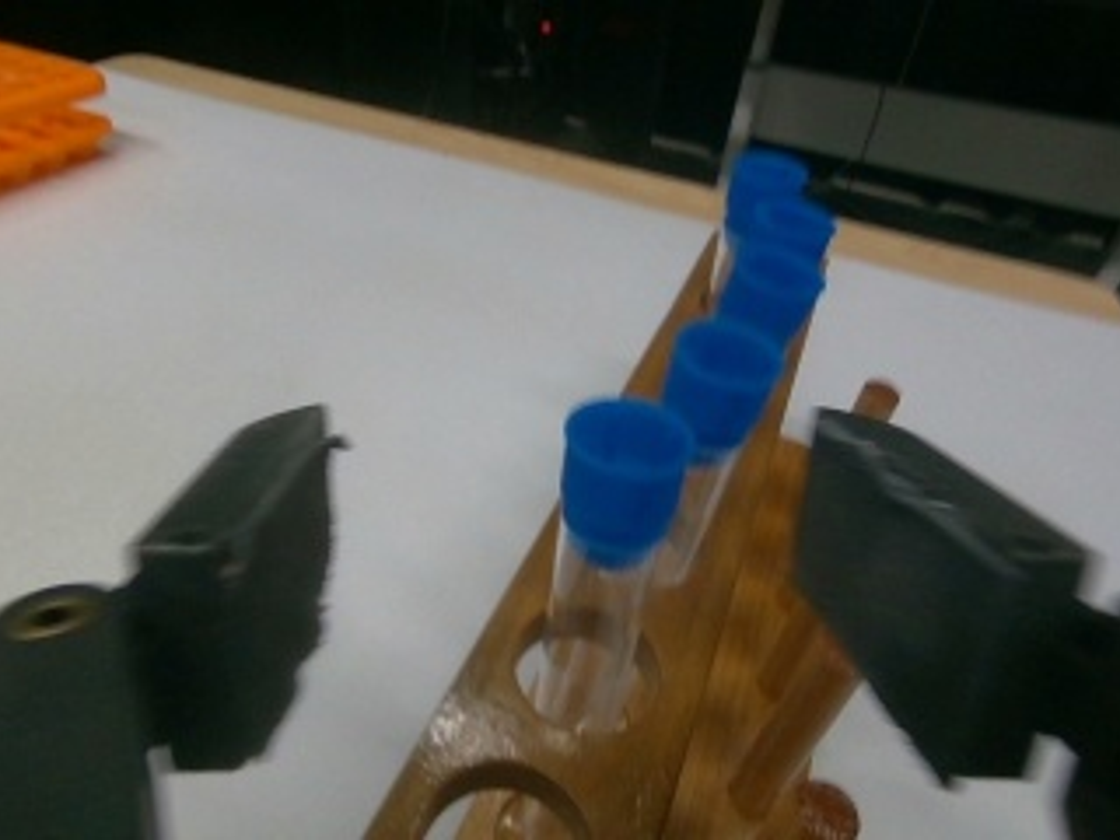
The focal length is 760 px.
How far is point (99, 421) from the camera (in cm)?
28.2
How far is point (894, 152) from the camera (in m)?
1.547
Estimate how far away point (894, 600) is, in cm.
7.7
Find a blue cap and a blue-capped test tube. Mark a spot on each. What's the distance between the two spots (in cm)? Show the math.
Blue cap: at (600, 474), depth ≈ 9.3 cm
Blue-capped test tube: at (729, 358), depth ≈ 11.5 cm
Gap in the image plane ≈ 2.8 cm
Depth gap = 11.5 - 9.3 = 2.2 cm
Straight-line distance = sqrt(gap in the image plane^2 + depth gap^2) = sqrt(2.8^2 + 2.2^2) = 3.6 cm
